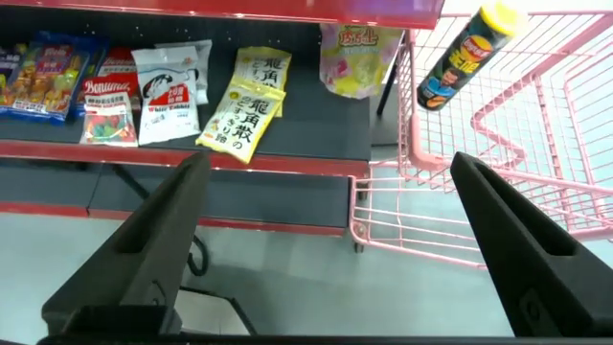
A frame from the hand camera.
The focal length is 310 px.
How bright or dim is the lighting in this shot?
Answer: Bright, with some washed-out areas
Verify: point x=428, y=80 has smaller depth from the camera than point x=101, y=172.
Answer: Yes.
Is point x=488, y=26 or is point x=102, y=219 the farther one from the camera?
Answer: In terms of distance to the camera, between point x=488, y=26 and point x=102, y=219 the larger belongs to point x=102, y=219.
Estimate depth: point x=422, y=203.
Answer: From the viewpoint of this photo, point x=422, y=203 is 1162 mm away.
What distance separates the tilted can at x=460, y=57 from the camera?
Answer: Along the camera's viewing axis, the tilted can at x=460, y=57 is 499 mm out.
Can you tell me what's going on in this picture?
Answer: A gripper's two dark jaws reach toward a red-edged store shelf holding snack packets, beside a pink wire basket with a dark, yellow-lidded canister.
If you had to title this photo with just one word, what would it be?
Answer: Snacks
